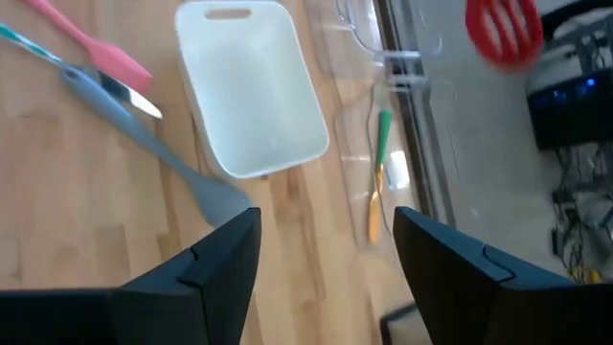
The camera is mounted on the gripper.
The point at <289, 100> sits 43 centimetres from the camera.
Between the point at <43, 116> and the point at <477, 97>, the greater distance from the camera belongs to the point at <477, 97>.
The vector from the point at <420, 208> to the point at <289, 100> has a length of 30 centimetres.
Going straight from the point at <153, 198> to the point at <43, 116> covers 14 centimetres.
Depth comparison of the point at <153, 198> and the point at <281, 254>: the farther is the point at <281, 254>.
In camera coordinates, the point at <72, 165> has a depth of 32 centimetres.
